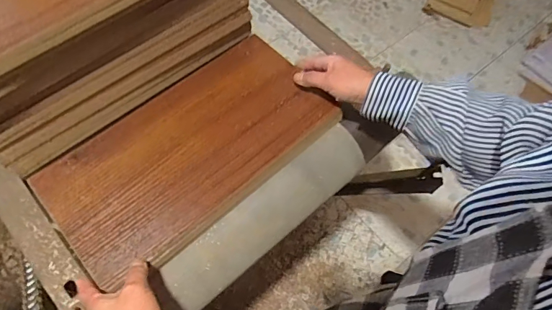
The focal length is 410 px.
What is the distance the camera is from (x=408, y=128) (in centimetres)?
52.8

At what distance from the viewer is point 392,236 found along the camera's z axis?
128.8 centimetres

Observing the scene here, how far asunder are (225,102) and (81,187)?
0.220 metres

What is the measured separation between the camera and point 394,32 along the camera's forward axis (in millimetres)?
1786

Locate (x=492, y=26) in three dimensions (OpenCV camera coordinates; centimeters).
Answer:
(99.9, -59.4, 188.3)

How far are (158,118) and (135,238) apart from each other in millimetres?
175

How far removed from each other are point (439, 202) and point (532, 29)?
1.194 meters

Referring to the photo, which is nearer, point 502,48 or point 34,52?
point 34,52

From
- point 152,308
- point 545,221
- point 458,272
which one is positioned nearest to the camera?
point 545,221

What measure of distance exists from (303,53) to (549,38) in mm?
1255

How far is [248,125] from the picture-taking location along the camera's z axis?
56.5cm

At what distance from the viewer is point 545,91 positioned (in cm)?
169.0

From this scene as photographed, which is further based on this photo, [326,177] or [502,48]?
[502,48]

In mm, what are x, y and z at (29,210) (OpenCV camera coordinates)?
(-368, 83, 609)

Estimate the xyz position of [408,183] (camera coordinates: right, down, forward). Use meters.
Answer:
(0.275, 0.059, 0.849)

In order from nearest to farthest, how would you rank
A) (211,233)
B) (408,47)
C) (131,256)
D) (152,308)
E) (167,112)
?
(152,308), (131,256), (211,233), (167,112), (408,47)

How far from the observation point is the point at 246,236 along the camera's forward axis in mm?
545

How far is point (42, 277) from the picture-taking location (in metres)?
0.570

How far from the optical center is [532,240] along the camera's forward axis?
24.2 centimetres

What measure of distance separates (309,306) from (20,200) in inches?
32.42

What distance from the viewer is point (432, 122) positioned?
19.50 inches

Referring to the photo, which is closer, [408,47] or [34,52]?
[34,52]

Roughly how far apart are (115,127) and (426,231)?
110.5 cm
